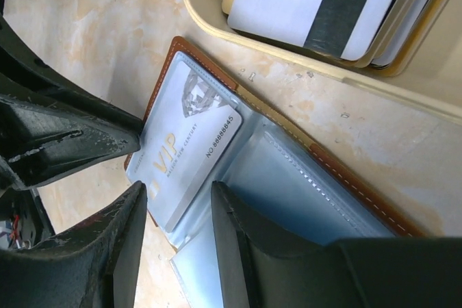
Robot self-check: advance 4 centimeters in gripper direction; still short of the white card located at [193, 122]? (yes/no)
Answer: no
Hey, is the hand aimed at the white card located at [193, 122] to within about 3.4 centimeters? (yes/no)
Answer: yes
